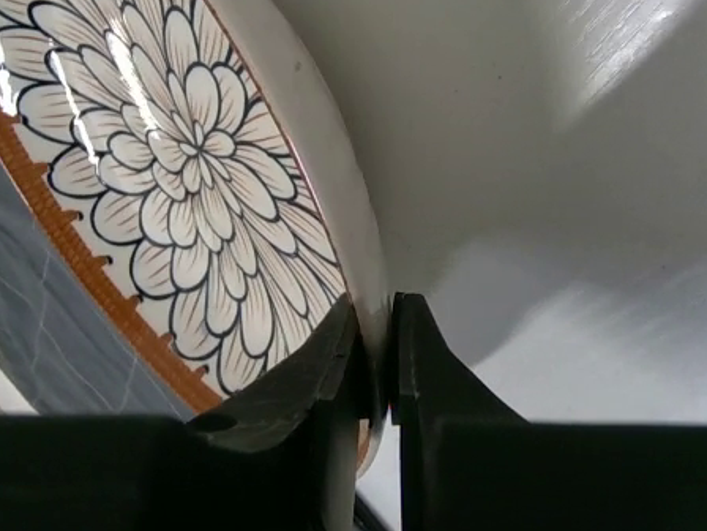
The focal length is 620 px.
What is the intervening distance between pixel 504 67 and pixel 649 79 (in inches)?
1.17

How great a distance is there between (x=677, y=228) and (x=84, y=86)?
0.188 m

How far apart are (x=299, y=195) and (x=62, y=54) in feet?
0.317

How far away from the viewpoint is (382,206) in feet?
0.555

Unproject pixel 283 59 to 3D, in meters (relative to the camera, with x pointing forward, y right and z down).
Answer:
(0.104, -0.012, -0.035)

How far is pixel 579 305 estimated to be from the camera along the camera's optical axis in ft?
0.458

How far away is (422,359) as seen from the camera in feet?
0.331

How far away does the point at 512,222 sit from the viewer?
141 millimetres

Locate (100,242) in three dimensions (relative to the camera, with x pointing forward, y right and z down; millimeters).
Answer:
(241, -95, -9)

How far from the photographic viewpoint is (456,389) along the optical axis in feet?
0.289

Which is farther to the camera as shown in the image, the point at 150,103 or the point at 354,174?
the point at 150,103

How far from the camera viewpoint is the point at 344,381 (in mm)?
95

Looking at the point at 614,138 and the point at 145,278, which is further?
the point at 145,278

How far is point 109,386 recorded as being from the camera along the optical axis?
17.07 inches

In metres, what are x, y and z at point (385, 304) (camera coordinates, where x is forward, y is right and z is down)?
(0.130, 0.007, 0.008)

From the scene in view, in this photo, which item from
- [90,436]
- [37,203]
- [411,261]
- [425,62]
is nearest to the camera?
[90,436]

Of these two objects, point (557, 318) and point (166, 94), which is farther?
point (166, 94)

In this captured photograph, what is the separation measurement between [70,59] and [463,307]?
150 mm

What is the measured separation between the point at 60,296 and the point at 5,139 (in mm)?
204

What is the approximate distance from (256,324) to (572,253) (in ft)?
0.395

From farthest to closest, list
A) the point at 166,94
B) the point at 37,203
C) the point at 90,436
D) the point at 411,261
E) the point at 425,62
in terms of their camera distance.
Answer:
1. the point at 37,203
2. the point at 166,94
3. the point at 411,261
4. the point at 425,62
5. the point at 90,436

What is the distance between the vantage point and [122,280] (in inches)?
9.61

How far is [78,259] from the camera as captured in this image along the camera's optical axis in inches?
9.60
